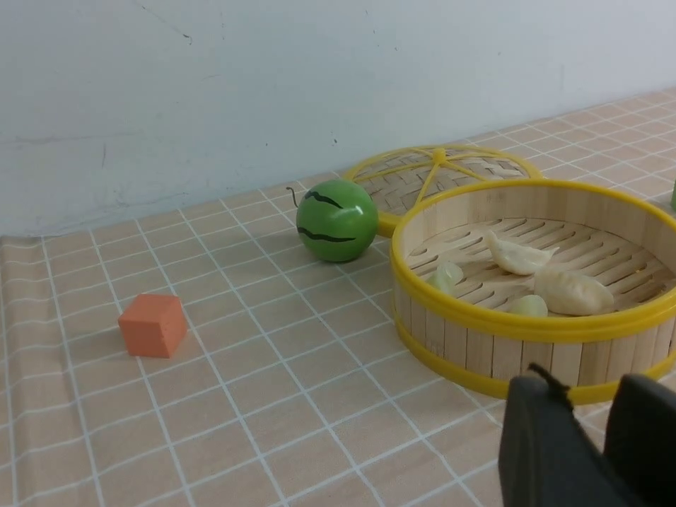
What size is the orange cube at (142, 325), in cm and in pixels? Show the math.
True size ≈ 5.2 cm
Edge pixels: (118, 324), (185, 327)
Size in the image = √((185 - 118)² + (327 - 324)²) = 67 px
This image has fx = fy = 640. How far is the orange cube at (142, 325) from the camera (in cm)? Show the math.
Distance = focal length · true size / size in the image = 640 · 5.2 / 67 = 49.7 cm
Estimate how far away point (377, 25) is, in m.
0.739
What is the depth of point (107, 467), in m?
0.407
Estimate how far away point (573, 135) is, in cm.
83.3
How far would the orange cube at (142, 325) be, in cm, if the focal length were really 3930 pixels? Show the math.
Distance = focal length · true size / size in the image = 3930 · 5.2 / 67 = 305.0 cm
